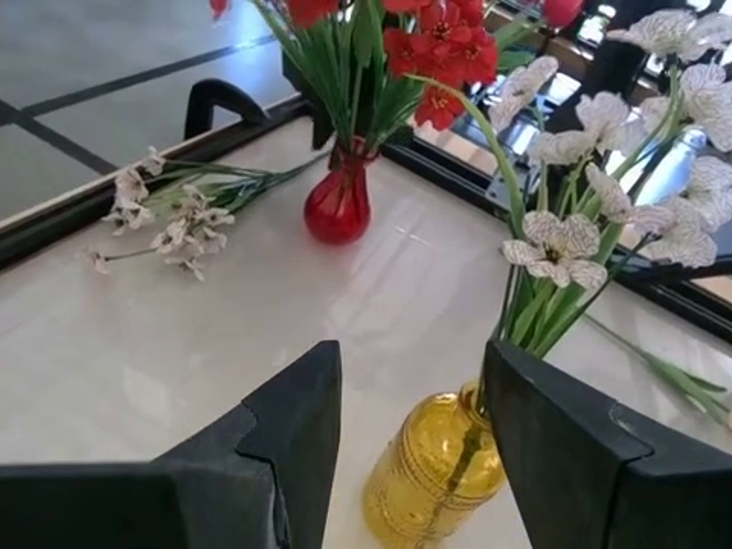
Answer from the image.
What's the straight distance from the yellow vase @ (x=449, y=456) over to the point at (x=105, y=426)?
roughly 219 mm
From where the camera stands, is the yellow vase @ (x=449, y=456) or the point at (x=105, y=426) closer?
the yellow vase @ (x=449, y=456)
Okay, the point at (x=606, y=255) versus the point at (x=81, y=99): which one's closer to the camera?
the point at (x=606, y=255)
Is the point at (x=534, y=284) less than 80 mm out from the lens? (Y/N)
N
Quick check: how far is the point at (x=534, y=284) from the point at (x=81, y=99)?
roughly 2424 mm
